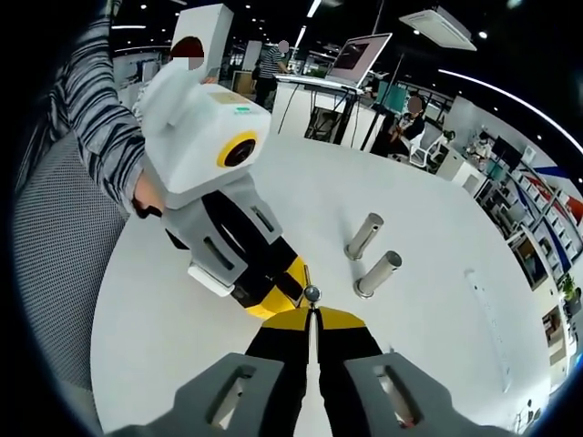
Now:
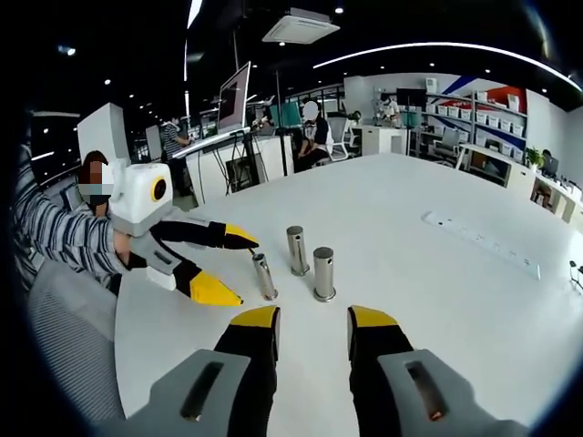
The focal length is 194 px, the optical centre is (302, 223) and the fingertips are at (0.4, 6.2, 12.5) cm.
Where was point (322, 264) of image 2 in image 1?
[387, 267]
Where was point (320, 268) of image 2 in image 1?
[382, 269]
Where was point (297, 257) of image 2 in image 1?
[360, 241]
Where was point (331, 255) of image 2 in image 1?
[398, 265]
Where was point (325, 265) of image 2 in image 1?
[388, 270]
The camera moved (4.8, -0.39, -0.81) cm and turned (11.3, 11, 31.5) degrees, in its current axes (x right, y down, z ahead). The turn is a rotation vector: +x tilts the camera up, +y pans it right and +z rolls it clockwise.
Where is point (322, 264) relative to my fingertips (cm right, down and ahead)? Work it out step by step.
Same point in image 1: (387, 267)
Lens distortion: too large to triangulate
Depth by eye ≈ 18.3 cm
Right of the camera = (x - centre x) · depth / focal length = (322 - 302) · 18.3 / 194 = 1.9 cm
Down from the camera = (y - centre y) · depth / focal length = (264 - 223) · 18.3 / 194 = 3.9 cm
Offset = (right, down, depth) - fingertips = (1.9, 3.9, 18.3) - (0.4, 6.2, 12.5) = (1.5, -2.3, 5.8) cm
If I closed now, would that point be between the fingertips? no
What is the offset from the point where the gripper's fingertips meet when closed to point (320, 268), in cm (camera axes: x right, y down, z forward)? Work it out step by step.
Same point in image 1: (382, 269)
Lens distortion: too large to triangulate
Depth by eye ≈ 18.6 cm
Right of the camera = (x - centre x) · depth / focal length = (320 - 302) · 18.6 / 194 = 1.7 cm
Down from the camera = (y - centre y) · depth / focal length = (268 - 223) · 18.6 / 194 = 4.3 cm
Offset = (right, down, depth) - fingertips = (1.7, 4.3, 18.6) - (0.4, 6.2, 12.5) = (1.3, -1.9, 6.1) cm
If I closed now, would that point be between the fingertips? no
